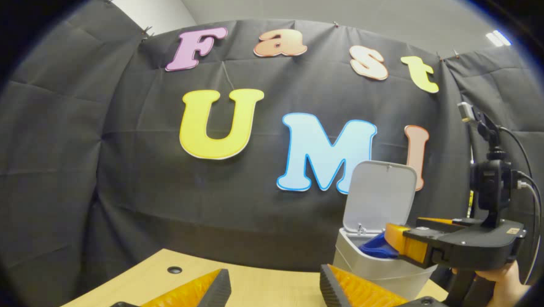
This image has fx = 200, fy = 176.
Does pixel (413, 127) fall at a range of less than 10 inches from the camera?
no
Estimate the camera's range to pixel (416, 96).
Pixel (416, 96) sits about 31.0 inches away.
What's the distance to pixel (295, 195) from the camera position?
It's about 28.8 inches away.
Estimate how far from the lens pixel (394, 56) is.
That's 32.3 inches.
Estimate how far pixel (413, 127) lies from pixel (394, 56) in the physical scene.
roughly 19.4 inches
What distance is pixel (386, 55) from the camera at?
Its depth is about 32.1 inches.
